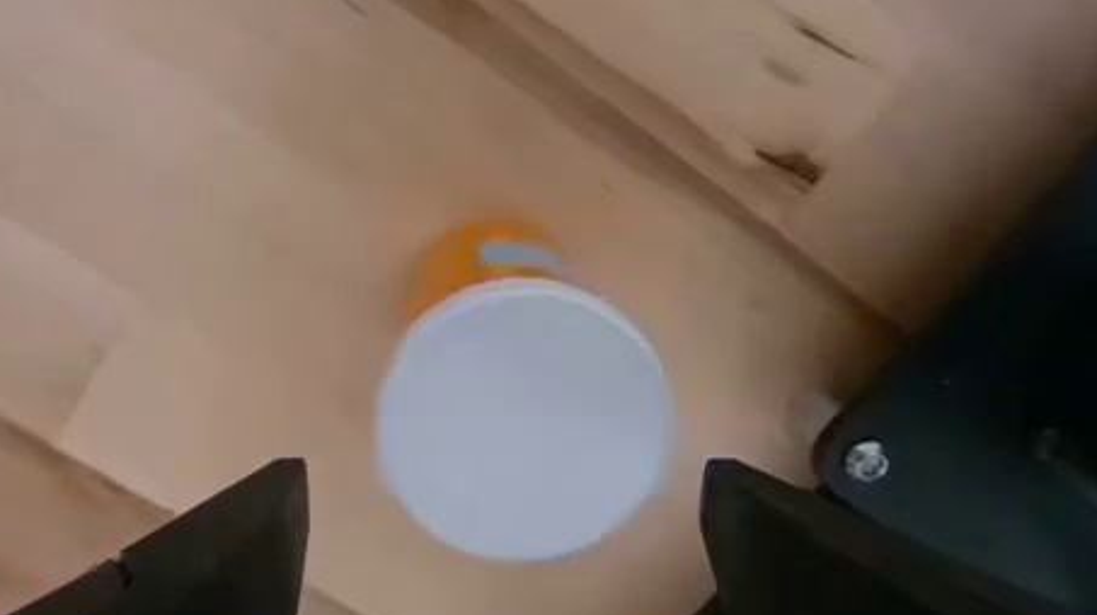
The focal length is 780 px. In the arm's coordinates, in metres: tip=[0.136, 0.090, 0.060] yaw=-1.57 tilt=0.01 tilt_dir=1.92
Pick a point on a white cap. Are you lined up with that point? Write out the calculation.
White cap: at (524, 405)
Where the gripper would land: (512, 464)
Offset right in the image ≈ 0.001 m
Offset up in the image ≈ 0.009 m
Image right, in the arm's axes = (cos(yaw), sin(yaw)) = (cos(-1.57), sin(-1.57)) = (0.001, -1.000)
Image up, in the arm's axes = (-sin(yaw), cos(yaw)) = (1.000, 0.001)
Move = offset right * image right + offset up * image up = 0.001 * (0.001, -1.000) + 0.009 * (1.000, 0.001) = (0.009, -0.001) m
New position = tip + move = (0.136, 0.090) + (0.009, -0.001) = (0.145, 0.089) m
Length of the move = sqrt(0.009^2 + (-0.001)^2) = 0.009 m
Lined up (within 0.02 m)? 0.009 < 0.02, so yes
